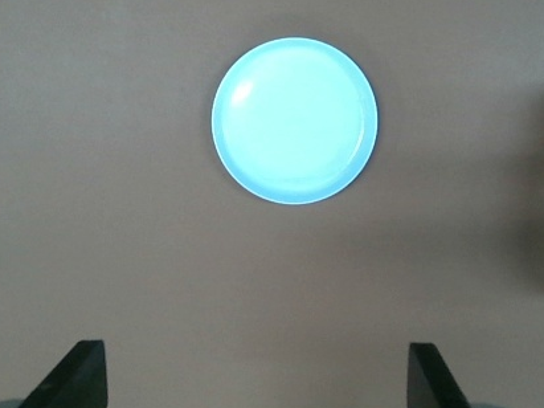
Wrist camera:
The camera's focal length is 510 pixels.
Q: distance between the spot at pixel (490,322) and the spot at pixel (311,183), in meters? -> 0.278
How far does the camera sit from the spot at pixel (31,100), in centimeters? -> 59.2
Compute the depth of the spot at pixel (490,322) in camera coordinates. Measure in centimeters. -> 62.1
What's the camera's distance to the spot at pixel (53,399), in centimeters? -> 12.2
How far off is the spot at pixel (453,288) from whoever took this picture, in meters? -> 0.615
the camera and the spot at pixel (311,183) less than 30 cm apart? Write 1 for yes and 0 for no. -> 0
